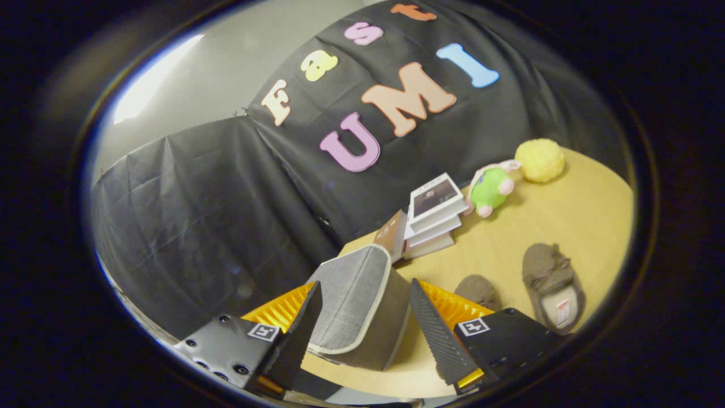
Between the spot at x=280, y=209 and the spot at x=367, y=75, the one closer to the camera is the spot at x=367, y=75.
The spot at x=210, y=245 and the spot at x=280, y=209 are 18.9 inches apart.
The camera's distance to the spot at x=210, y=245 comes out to 25.5 inches.
